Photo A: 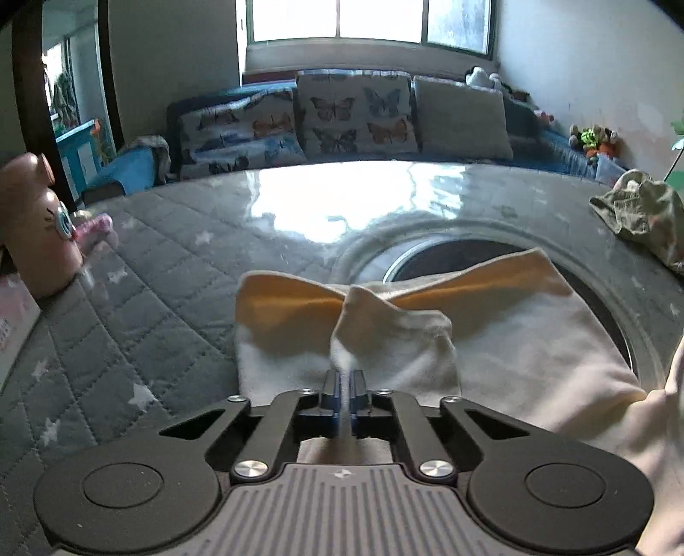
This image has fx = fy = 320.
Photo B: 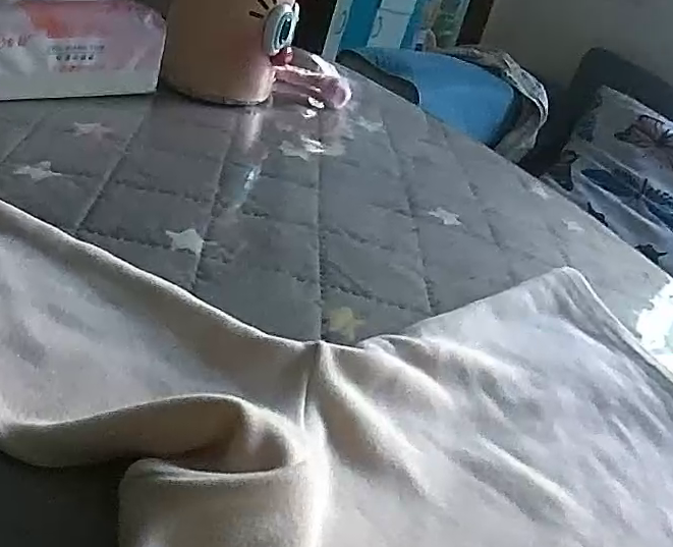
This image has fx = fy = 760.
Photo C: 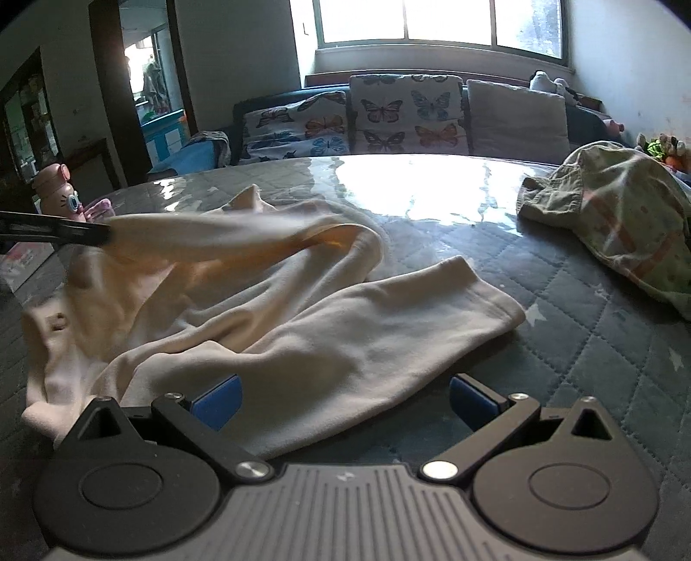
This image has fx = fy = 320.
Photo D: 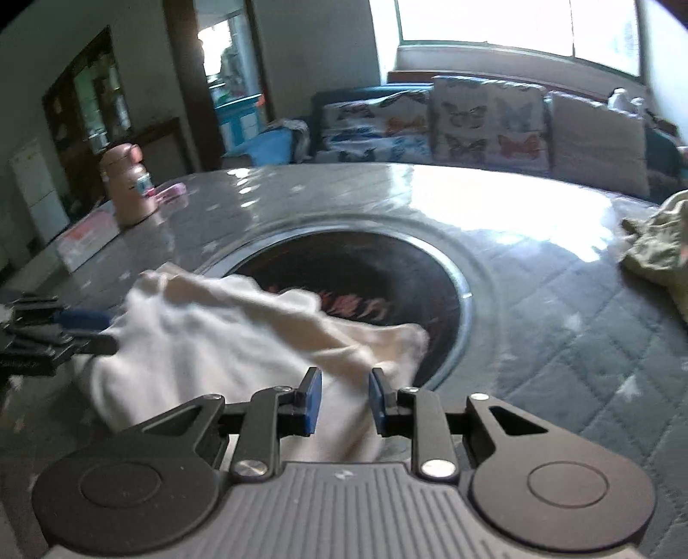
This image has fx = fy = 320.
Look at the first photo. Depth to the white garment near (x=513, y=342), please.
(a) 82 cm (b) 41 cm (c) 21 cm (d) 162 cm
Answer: (c) 21 cm
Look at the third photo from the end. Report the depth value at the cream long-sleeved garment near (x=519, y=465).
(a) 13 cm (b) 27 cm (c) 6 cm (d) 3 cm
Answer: (b) 27 cm
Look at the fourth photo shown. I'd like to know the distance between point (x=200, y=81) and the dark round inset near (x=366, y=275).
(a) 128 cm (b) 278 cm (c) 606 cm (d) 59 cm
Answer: (b) 278 cm
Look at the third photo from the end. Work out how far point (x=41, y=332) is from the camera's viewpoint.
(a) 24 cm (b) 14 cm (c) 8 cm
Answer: (a) 24 cm
